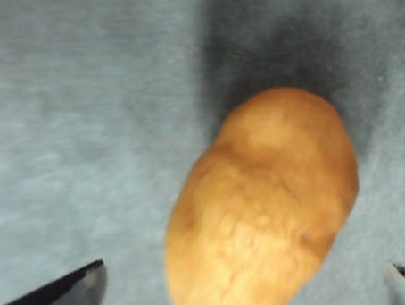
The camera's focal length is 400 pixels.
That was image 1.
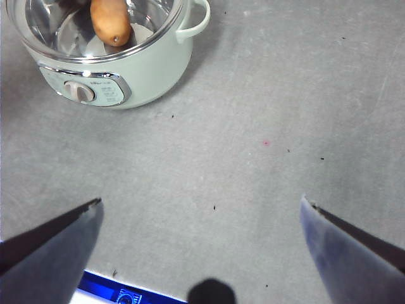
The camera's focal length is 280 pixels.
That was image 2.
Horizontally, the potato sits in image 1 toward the right.
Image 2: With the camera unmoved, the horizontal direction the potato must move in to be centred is right.
